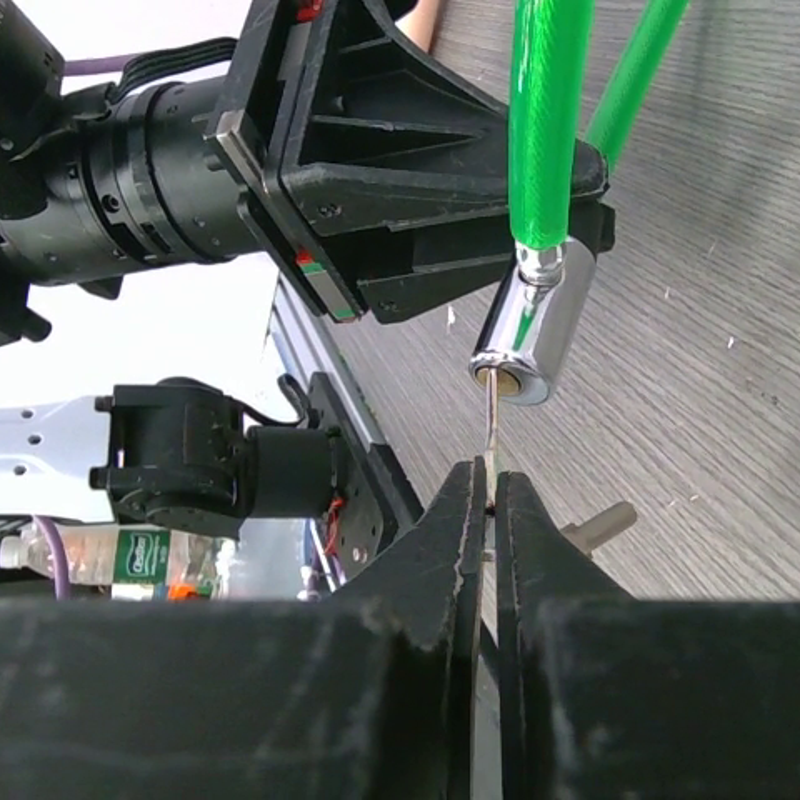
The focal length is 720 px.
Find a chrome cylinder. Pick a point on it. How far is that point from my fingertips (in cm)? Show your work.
Where the fingertips would meet: pixel (490, 484), depth ≈ 14.9 cm
Chrome cylinder: pixel (534, 317), depth ≈ 16.2 cm
Ahead = object depth - fingertip depth = 16.2 - 14.9 = 1.3 cm
Right of the fingertips ≈ 0.9 cm
Down from the fingertips ≈ -3.6 cm
Total distance = √(ahead² + right² + down²) = √(1.3² + 0.9² + (-3.6)²) = 3.9 cm
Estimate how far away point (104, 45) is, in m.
0.578
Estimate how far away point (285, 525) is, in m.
0.640
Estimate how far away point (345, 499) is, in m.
0.475
